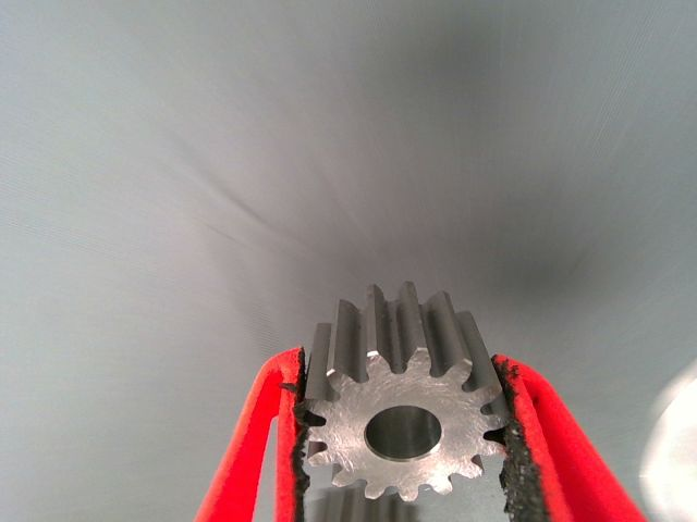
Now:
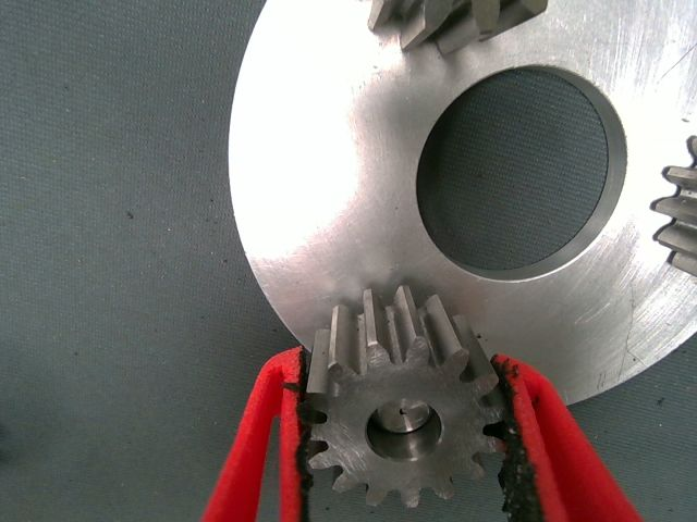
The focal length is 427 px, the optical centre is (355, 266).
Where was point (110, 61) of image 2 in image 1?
[580, 368]
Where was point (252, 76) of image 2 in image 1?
[676, 395]
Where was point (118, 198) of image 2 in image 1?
hidden
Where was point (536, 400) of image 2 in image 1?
on the gripper
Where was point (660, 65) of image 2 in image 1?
out of view
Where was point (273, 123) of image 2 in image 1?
[679, 417]
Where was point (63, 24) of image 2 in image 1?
[561, 350]
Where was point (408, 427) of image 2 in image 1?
moved
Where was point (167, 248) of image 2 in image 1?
hidden
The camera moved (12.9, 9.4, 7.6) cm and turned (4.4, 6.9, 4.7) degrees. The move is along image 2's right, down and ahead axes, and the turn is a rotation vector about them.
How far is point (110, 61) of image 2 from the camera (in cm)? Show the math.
In image 1: (580, 368)
Lens distortion: small
Without the rotation = (580, 368) rotated by (-4.4, -6.9, -4.7) degrees = (530, 380)
Shift in x = 530 - 110 = 420 px
Pixels from centre = 530 - 355 = 175 px
Depth = (focal length × move right - pixels from centre × move ahead) / shift = (427 × 12.9 - 175 × 7.6) / 420 = (5508.3 - 1330) / 420 = 4178.3 / 420 = 9.9 cm
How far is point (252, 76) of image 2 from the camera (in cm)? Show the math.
In image 1: (676, 395)
Lens distortion: small
Without the rotation = (676, 395) rotated by (-4.4, -6.9, -4.7) degrees = (618, 396)
Shift in x = 618 - 252 = 366 px
Pixels from centre = 618 - 355 = 263 px
Depth = (focal length × move right - pixels from centre × move ahead) / shift = (427 × 12.9 - 263 × 7.6) / 366 = (5508.3 - 1998.8) / 366 = 3509.5 / 366 = 9.6 cm
